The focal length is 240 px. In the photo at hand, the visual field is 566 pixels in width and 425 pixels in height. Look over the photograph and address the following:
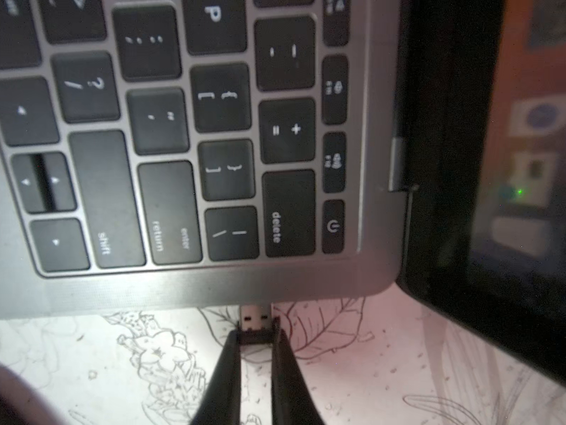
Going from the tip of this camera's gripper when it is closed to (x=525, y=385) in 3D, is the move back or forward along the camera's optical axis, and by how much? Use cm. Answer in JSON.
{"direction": "forward", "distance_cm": 2.2}

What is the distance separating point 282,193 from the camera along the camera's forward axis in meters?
0.069

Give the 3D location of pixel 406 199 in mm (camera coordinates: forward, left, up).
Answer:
(77, -37, 4)

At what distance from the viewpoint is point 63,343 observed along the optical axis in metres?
0.087

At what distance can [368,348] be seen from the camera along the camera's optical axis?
0.339ft

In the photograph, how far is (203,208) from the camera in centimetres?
6.7

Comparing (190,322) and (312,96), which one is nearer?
(312,96)

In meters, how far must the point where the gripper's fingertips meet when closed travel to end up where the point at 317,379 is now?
0.031

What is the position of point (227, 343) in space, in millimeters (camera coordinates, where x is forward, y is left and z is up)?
(85, 20, -44)

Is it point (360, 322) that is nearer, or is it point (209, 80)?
point (209, 80)

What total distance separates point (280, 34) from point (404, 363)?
4.80 inches

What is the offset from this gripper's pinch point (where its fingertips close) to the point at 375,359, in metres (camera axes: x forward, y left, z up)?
(0.010, -0.048, -0.007)

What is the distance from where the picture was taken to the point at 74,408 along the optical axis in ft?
0.312

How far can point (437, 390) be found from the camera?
113mm

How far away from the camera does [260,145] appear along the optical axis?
0.065 meters

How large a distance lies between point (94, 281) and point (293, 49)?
0.084 metres

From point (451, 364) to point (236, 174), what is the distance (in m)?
0.117

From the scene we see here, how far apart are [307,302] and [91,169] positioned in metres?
0.083

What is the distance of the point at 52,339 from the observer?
8.6 centimetres

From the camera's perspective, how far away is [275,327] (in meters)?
0.094

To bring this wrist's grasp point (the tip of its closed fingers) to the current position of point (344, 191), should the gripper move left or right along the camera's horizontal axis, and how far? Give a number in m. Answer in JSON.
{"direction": "right", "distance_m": 0.028}

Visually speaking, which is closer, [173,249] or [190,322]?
[173,249]

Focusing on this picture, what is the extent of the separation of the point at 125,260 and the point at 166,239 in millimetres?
14

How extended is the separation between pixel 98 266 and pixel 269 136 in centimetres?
6.2

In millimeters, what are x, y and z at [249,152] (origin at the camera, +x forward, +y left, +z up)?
(65, 10, 16)
